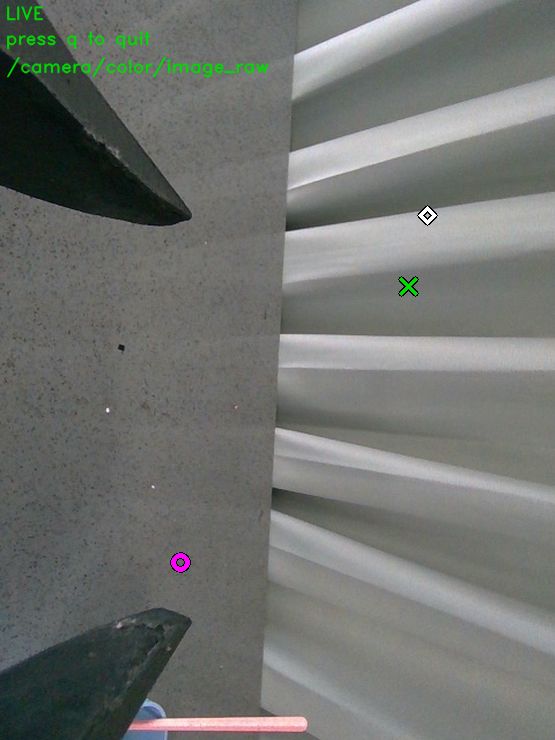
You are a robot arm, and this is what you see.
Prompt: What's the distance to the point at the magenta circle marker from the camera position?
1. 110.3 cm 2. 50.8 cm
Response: 2

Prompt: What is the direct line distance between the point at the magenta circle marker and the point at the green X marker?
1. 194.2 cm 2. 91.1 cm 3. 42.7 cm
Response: 3

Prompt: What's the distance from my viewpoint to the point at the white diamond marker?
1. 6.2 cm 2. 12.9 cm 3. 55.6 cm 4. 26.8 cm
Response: 3

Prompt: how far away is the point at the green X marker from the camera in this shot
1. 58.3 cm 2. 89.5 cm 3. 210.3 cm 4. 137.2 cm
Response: 1

